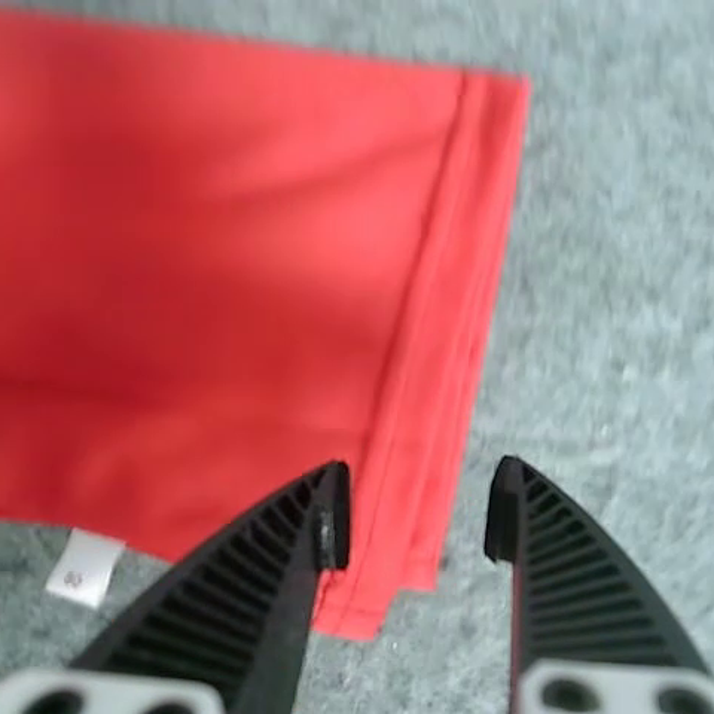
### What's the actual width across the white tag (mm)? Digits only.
15

